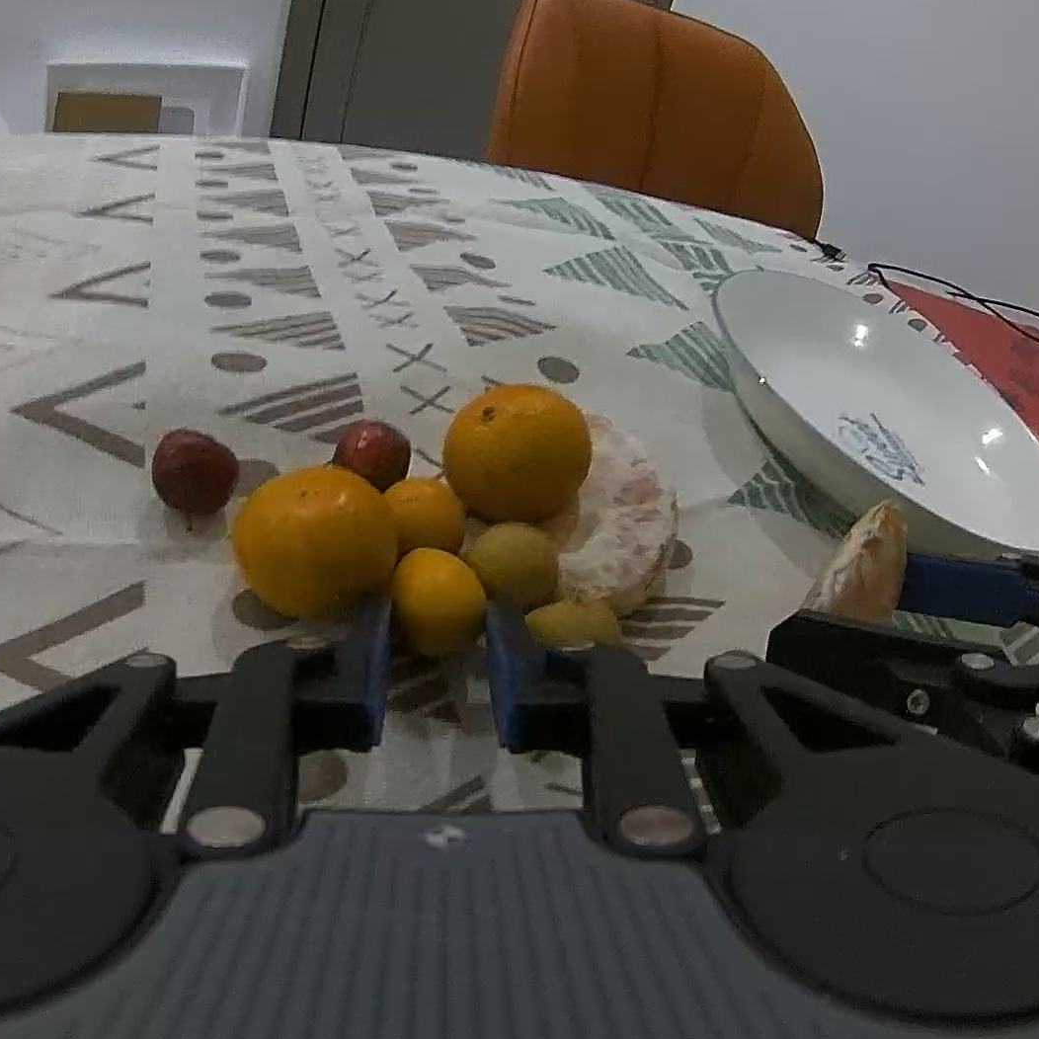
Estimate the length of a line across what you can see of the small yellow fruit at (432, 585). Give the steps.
Physical size ≈ 2.5 cm
Edge pixels: (421, 548), (453, 651)
Size in the image = √((453 - 421)² + (651 - 548)²) = 108 px
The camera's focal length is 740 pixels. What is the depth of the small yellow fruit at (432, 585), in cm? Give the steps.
Distance = focal length · physical size / size in the image = 740 · 2.5 / 108 = 17.1 cm
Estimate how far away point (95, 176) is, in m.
0.358
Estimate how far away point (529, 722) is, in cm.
10.1
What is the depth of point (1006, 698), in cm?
9.5
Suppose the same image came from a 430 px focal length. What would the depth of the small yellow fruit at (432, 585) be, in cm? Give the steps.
Distance = focal length · physical size / size in the image = 430 · 2.5 / 108 = 10.0 cm
